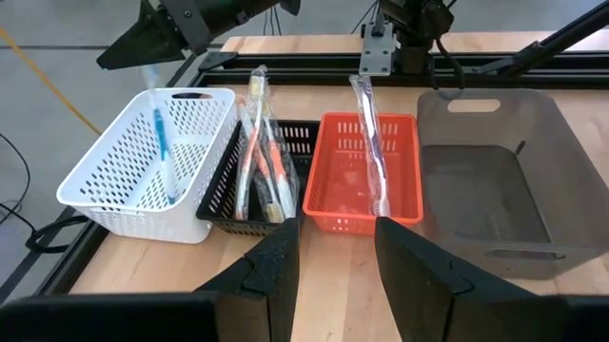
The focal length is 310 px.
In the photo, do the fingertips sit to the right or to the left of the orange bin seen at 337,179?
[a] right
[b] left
b
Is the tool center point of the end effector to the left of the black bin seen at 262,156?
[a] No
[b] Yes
a
